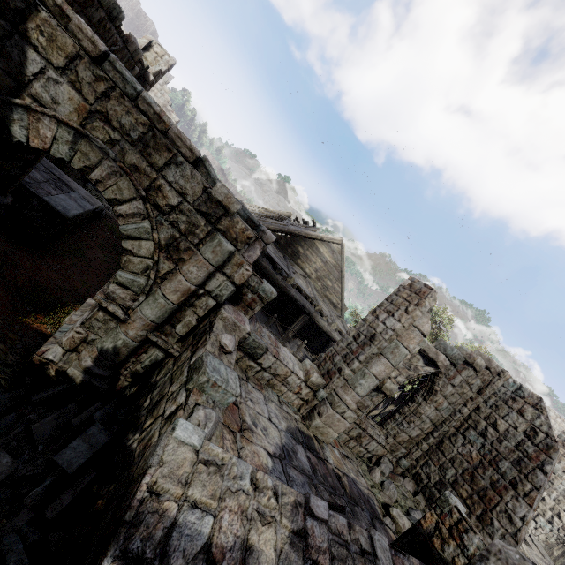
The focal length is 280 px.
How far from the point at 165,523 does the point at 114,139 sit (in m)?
4.93

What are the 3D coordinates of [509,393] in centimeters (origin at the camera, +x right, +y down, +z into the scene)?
(817, 398, 1015)

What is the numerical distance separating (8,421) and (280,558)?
173 inches

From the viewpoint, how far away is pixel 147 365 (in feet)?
18.6

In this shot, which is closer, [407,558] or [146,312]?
[407,558]

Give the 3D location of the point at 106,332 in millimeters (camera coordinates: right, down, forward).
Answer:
(-3331, 944, 5344)

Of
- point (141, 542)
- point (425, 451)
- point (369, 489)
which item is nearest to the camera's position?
point (141, 542)

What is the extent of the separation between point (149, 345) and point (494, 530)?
10.9m

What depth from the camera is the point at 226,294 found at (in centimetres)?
563

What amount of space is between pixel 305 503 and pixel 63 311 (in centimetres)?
721

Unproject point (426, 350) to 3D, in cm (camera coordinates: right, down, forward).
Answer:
(507, 240, 993)

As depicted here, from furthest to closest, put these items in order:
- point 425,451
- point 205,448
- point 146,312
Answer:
1. point 425,451
2. point 146,312
3. point 205,448

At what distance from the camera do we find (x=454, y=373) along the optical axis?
32.6 feet

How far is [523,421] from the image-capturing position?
30.8 ft

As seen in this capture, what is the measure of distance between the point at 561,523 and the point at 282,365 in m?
17.5

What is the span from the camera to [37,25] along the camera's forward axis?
3.76 m

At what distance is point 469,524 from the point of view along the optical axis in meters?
4.48

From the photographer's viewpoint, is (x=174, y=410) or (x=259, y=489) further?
(x=174, y=410)

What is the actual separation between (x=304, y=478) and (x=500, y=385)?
351 inches

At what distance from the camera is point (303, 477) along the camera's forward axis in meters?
5.86

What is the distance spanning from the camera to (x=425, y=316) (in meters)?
8.19

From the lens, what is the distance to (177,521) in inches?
87.2

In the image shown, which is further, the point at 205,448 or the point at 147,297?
the point at 147,297
